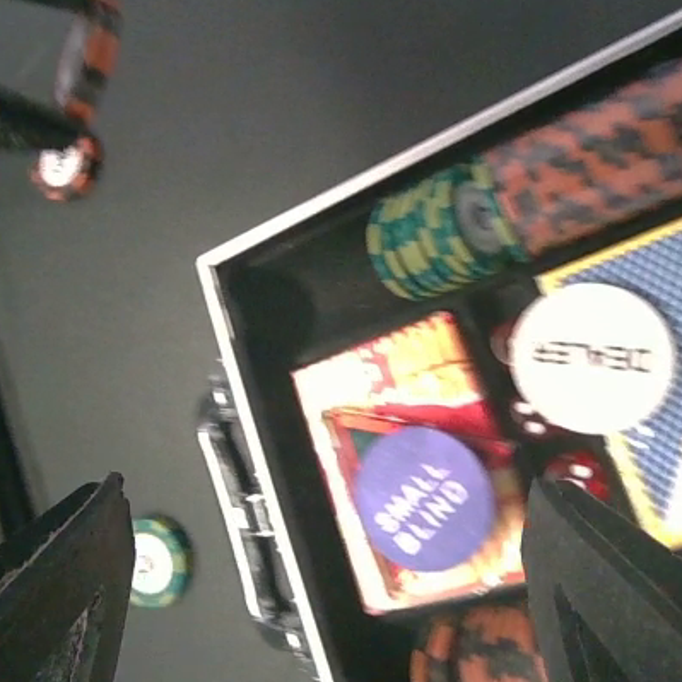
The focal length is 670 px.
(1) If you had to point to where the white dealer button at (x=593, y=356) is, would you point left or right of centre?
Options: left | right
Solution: right
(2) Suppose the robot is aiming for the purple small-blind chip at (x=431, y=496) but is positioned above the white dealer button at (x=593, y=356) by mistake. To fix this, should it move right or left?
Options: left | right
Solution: left
